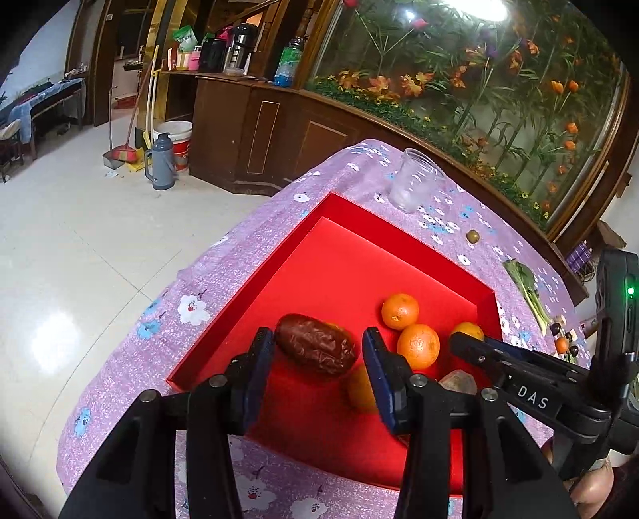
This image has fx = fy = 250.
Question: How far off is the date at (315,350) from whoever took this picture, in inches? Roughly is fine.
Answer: about 5 inches

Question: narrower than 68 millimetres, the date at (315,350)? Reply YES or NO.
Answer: YES

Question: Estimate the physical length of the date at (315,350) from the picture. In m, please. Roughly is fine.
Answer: about 0.05 metres

